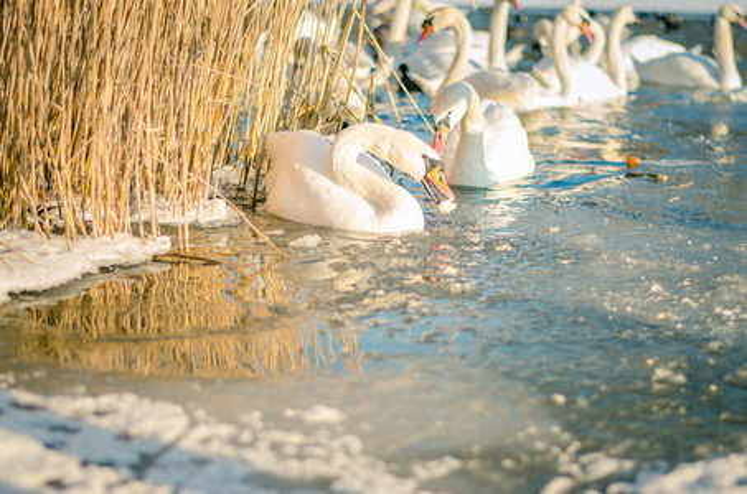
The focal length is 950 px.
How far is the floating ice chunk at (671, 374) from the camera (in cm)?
347.1
